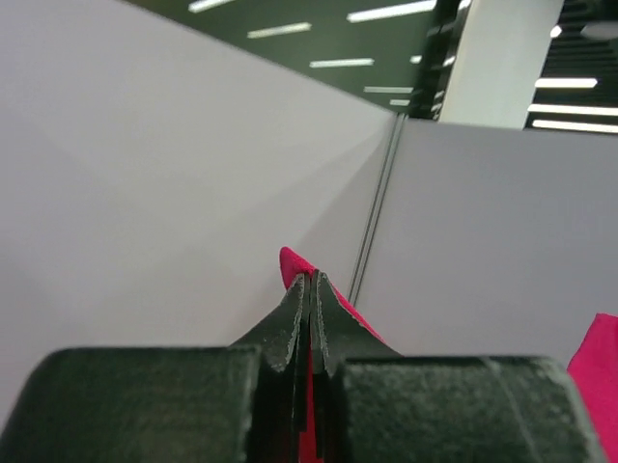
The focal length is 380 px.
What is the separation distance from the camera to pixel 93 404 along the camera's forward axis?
0.031 m

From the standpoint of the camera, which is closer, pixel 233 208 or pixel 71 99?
pixel 71 99

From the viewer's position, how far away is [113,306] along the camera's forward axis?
29.92 inches

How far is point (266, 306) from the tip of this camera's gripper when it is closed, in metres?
0.900

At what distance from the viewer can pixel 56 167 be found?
0.630 meters

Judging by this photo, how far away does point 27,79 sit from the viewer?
57.3 cm

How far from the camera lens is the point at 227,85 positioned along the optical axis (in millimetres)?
779

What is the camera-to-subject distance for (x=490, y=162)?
93.0 centimetres

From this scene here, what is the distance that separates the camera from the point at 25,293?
0.655m

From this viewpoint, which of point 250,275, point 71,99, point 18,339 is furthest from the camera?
point 250,275

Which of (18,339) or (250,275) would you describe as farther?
(250,275)

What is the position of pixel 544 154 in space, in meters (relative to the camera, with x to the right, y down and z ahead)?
(0.516, -0.176, 0.841)

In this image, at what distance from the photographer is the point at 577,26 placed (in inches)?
90.95

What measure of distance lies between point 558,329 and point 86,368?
961 millimetres

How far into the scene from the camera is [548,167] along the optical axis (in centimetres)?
83.1

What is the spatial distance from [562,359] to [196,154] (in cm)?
88.2

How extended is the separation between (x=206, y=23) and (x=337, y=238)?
698 mm

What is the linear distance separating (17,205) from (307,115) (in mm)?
619

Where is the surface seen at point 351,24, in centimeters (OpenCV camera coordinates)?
(13.0, -72.4, 130.1)

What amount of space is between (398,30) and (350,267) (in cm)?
94.3

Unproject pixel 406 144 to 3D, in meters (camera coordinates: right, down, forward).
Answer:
(0.270, -0.262, 1.112)

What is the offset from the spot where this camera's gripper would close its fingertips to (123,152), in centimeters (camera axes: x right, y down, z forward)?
(-35.0, -16.7, 54.1)

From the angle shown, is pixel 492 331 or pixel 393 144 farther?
pixel 393 144

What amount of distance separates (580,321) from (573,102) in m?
2.610

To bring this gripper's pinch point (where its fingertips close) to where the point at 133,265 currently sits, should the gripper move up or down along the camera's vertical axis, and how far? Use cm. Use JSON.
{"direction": "down", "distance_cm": 4.7}

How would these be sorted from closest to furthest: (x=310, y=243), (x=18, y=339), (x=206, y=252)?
(x=18, y=339)
(x=206, y=252)
(x=310, y=243)

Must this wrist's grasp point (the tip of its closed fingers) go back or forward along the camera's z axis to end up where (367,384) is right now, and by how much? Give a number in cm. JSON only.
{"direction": "back", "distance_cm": 11.7}
